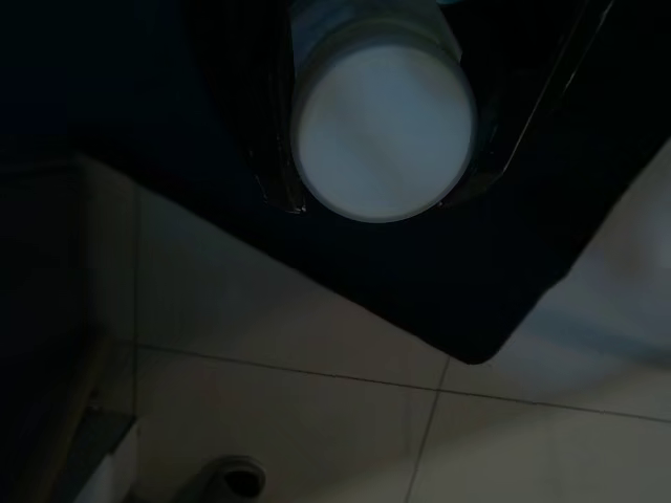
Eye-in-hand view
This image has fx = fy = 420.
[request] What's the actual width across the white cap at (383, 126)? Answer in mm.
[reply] 30 millimeters
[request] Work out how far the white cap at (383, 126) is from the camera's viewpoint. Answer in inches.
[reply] 3 inches
